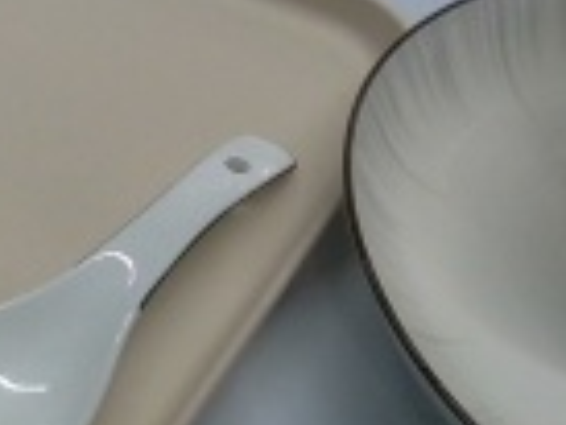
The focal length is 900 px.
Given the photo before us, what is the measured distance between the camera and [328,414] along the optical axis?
198 millimetres

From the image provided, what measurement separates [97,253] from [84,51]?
0.088 metres

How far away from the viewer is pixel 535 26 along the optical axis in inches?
10.28

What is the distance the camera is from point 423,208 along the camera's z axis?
0.228m

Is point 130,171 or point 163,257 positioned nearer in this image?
point 163,257

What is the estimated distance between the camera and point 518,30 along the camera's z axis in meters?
0.259

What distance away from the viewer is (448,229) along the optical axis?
228mm

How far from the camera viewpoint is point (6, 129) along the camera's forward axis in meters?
0.240

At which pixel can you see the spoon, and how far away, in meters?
(18, 365), 0.178 meters

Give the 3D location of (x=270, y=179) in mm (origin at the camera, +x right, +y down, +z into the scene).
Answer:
(-4, -8, 227)

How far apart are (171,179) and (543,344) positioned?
9.8 centimetres

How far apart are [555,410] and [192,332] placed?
3.13 inches

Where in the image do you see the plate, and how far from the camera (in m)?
(514,274), 0.223 m

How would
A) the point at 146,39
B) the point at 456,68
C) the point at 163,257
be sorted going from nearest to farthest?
the point at 163,257 → the point at 456,68 → the point at 146,39

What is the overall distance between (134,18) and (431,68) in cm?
9.3

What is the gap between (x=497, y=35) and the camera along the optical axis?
256 mm

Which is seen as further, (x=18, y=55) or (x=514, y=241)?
(x=18, y=55)

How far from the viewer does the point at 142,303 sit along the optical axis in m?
0.196

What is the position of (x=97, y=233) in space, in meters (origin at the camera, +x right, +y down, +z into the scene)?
(-0.047, 0.005, 0.221)
